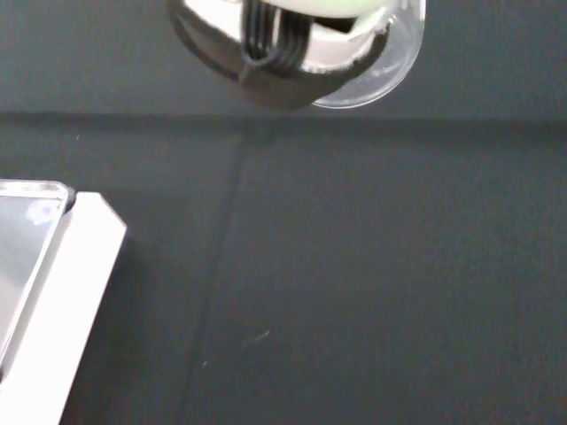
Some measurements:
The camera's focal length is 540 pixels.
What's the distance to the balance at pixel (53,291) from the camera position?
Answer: 0.348 m.
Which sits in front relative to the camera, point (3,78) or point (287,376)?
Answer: Point (287,376).
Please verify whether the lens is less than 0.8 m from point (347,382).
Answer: Yes.
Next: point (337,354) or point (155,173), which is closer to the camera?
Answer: Point (337,354).
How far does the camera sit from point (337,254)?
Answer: 0.400 m.
